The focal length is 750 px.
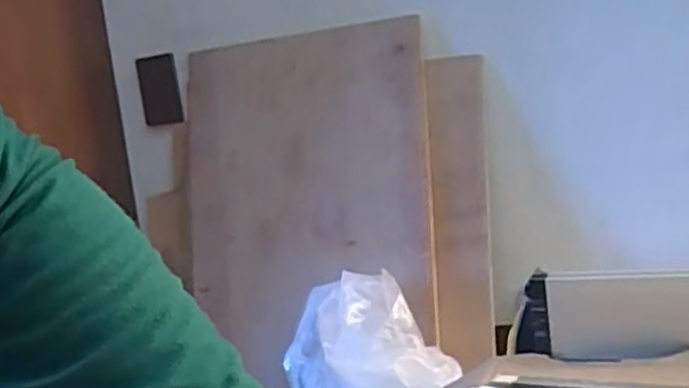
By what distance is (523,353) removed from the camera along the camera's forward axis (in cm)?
72.8

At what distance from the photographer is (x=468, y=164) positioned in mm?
1088

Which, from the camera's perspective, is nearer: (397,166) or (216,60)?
(397,166)

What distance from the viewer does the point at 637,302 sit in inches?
27.47

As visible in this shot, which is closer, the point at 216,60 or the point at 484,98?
the point at 484,98

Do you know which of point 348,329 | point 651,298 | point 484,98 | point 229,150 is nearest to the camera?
point 651,298

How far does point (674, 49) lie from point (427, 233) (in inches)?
20.19

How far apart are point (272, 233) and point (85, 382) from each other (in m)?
0.900

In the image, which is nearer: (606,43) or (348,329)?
(348,329)

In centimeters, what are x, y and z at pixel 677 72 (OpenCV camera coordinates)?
(55.8, -20.3, 125.3)

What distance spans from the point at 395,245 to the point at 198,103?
0.461 m

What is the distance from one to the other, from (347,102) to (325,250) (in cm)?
22.7

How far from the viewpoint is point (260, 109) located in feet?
4.044

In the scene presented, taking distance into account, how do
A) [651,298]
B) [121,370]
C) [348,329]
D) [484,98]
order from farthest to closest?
[484,98]
[348,329]
[651,298]
[121,370]

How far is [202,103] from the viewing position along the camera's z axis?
1.307m

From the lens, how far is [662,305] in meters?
0.689

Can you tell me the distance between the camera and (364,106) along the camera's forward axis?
3.682 ft

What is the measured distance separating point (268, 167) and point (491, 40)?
1.823ft

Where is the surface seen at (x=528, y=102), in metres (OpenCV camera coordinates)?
(0.373, -0.184, 1.514)

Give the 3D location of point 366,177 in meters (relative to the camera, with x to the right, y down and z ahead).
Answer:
(0.033, -0.024, 1.110)

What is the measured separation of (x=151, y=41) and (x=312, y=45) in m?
0.345

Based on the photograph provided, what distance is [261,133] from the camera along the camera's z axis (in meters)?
1.217

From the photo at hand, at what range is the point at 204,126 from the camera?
1292 mm
